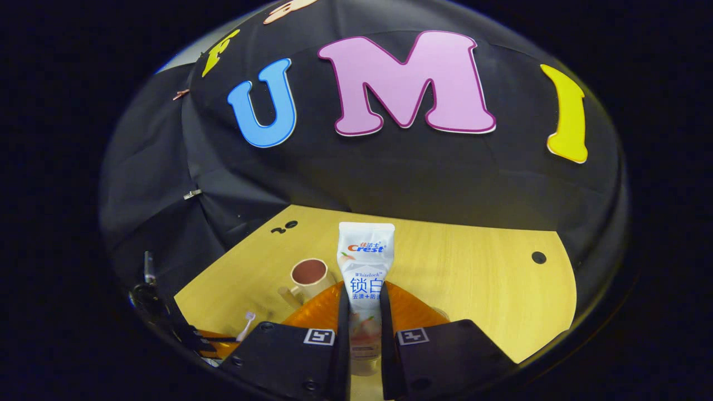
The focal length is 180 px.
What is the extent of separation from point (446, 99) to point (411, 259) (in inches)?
17.05

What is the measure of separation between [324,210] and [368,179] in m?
0.315

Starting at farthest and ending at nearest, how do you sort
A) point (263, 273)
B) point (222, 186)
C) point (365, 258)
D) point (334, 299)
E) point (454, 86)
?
point (222, 186) → point (263, 273) → point (454, 86) → point (365, 258) → point (334, 299)

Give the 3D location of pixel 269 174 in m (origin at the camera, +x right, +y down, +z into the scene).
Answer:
(-0.368, -0.146, 0.673)

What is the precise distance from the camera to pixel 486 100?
237 mm

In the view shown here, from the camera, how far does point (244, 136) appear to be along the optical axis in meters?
0.544

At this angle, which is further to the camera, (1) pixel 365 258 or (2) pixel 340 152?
(2) pixel 340 152

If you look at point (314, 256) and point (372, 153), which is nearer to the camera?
point (372, 153)

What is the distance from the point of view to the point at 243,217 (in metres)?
0.837

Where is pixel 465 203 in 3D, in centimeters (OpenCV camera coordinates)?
(29.9, -0.8, 43.1)

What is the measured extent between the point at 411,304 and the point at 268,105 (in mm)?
622

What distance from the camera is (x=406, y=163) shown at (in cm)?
42.9

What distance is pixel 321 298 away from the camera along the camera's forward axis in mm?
112

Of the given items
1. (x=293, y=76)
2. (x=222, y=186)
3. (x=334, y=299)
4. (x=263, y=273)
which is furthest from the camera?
(x=222, y=186)

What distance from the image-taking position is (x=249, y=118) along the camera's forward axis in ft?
1.563

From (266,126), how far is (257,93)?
0.476 feet

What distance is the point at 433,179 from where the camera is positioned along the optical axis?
1.404 feet

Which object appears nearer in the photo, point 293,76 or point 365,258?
point 365,258

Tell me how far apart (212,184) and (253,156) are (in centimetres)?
35.9

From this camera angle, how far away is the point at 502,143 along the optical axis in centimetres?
28.1

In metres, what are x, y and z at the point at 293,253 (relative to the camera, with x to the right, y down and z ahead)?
(-0.210, 0.176, 0.539)

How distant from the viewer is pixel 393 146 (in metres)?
0.409

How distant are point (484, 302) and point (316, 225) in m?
0.607
